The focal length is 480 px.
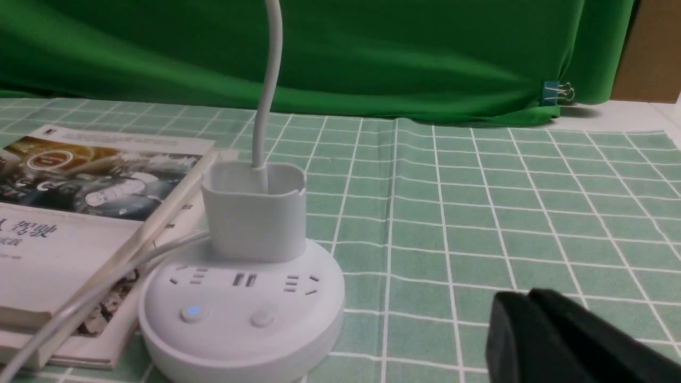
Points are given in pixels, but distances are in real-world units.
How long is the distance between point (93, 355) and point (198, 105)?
1.386ft

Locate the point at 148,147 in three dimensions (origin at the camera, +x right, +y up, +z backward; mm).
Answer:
(-200, 53, -479)

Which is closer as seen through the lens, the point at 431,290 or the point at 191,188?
the point at 431,290

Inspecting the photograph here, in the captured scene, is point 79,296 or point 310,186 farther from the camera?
point 310,186

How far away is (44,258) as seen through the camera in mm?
332

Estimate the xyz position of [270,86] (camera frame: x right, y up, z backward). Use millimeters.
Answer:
(-51, 73, -309)

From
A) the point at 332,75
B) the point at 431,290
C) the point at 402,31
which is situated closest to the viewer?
the point at 431,290

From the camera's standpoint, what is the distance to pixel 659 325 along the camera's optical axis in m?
0.349

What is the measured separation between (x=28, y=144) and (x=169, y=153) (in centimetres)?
13.4

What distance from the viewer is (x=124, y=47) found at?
0.638 m

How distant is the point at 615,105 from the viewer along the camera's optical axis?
0.681 meters

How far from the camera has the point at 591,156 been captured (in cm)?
55.5

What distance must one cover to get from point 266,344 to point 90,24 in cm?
54.7

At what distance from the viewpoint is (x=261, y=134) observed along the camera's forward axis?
1.062 ft

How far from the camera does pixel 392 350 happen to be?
1.065 feet

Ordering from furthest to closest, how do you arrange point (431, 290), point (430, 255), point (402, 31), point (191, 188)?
point (402, 31), point (191, 188), point (430, 255), point (431, 290)

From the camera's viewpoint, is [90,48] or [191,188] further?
[90,48]

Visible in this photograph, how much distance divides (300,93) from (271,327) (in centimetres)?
41.6

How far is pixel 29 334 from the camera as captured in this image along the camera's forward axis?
29.3 cm

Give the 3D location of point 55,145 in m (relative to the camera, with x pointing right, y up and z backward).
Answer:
(-0.286, 0.053, -0.470)

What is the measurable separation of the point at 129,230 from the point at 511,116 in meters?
0.460

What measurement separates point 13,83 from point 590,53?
764mm

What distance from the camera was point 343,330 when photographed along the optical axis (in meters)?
0.337
